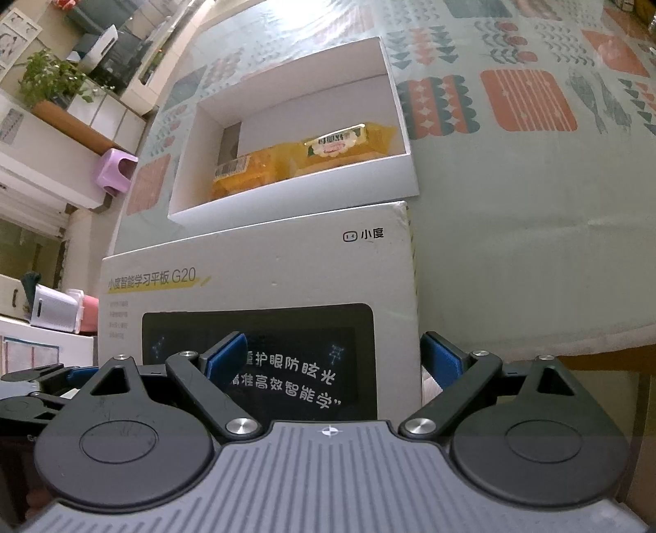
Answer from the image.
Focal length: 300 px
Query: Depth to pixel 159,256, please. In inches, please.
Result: 6.4 inches
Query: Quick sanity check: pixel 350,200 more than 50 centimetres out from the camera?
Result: No
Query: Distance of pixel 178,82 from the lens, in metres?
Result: 0.529 metres
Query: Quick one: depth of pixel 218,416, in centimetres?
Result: 6.0 centimetres
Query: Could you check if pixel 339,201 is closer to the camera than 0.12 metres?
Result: No
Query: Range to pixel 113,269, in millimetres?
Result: 176 millimetres
